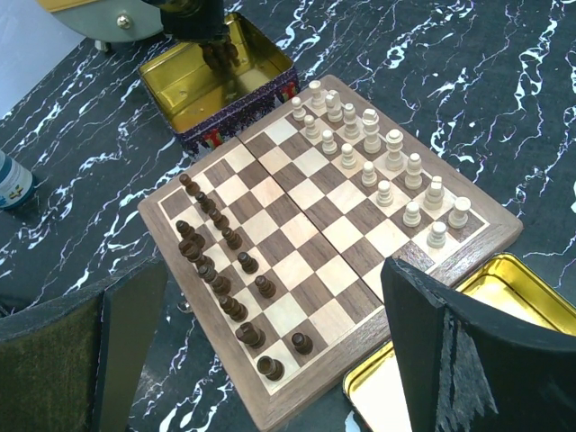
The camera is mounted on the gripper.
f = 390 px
The gold tray at <504, 283> sideways from the fingers: how far? (Unit: m) Roughly is fine.
Right by 0.19 meters.
how far r the fingers from the dark pawn at <249, 335>
(Unit: m) Roughly is fine.
0.19 meters.
How far in the gripper's pointing direction does the board at <320, 236> lie beyond the fingertips? (Unit: m) Roughly is fine.
0.15 meters.
By how much, and which way, is the board at <320, 236> off to the side of the gripper? (Unit: m) Roughly is fine.
Right by 0.04 meters.
